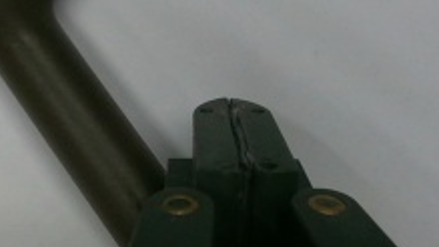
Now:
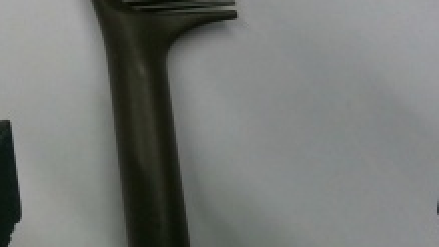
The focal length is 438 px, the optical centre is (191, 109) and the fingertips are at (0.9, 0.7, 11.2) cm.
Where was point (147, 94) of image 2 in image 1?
[46, 63]
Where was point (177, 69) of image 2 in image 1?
[70, 17]
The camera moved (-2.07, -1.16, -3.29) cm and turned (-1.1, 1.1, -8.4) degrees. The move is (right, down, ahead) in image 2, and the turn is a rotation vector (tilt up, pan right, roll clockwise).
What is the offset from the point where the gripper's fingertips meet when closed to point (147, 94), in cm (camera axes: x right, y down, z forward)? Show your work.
Same point in image 1: (46, 63)
Lens distortion: small
Corrected for the turn = (46, 63) rotated by (1.1, -1.1, 8.4) degrees = (45, 33)
Shift in x = 45 - 147 = -102 px
Pixels from centre = 45 - 191 = -146 px
Depth = (focal length * move right - pixels from centre * move ahead) / shift = (438 * (-2.07) - (-146) * (-3.29)) / (-102) = (-906.66 - 480.34) / (-102) = -1387 / (-102) = 13.6 cm
Right of the camera = (x - centre x) * depth / focal length = (147 - 191) * 13.6 / 438 = -1.4 cm
Down from the camera = (y - centre y) * depth / focal length = (94 - 109) * 13.6 / 438 = -0.5 cm
From the fingertips = (right, down, depth) - fingertips = (-1.4, -0.5, 13.6) - (0.9, 0.7, 11.2) = (-2.3, -1.2, 2.4) cm
Is that point where the fingertips would close? no
